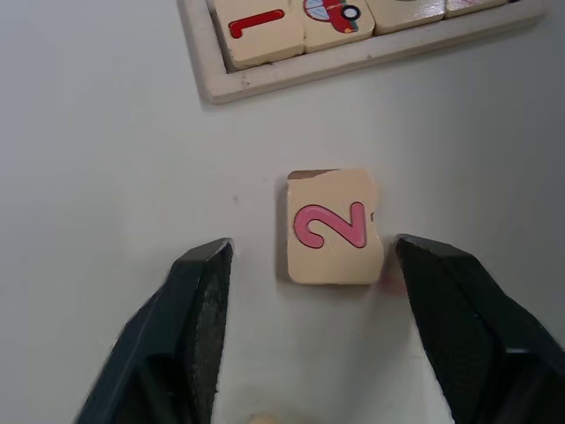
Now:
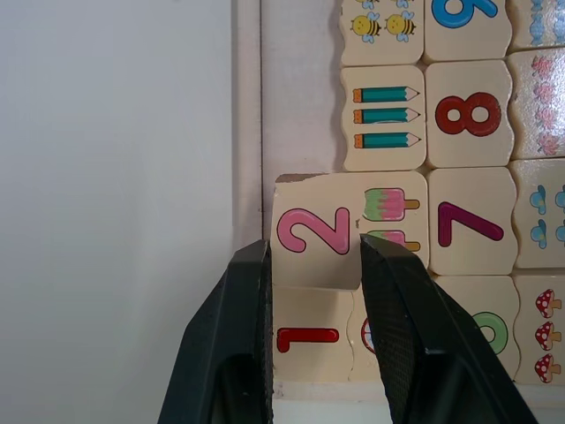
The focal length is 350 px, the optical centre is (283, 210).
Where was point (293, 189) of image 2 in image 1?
moved
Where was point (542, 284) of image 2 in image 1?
out of view
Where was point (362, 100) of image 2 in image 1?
out of view
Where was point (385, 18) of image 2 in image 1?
out of view
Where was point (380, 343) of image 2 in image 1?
on the gripper
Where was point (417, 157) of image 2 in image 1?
out of view
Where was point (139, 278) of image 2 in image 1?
[83, 39]
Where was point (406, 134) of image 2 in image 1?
out of view
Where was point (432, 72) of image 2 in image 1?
out of view
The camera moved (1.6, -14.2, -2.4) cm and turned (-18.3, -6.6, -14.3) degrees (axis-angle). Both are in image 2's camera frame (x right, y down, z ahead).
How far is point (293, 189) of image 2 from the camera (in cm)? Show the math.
Same point in image 1: it moved, so can't triangulate
Depth by eye ≈ 10.3 cm
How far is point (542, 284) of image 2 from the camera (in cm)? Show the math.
Same point in image 1: out of view, so can't triangulate
Depth by eye ≈ 11.6 cm
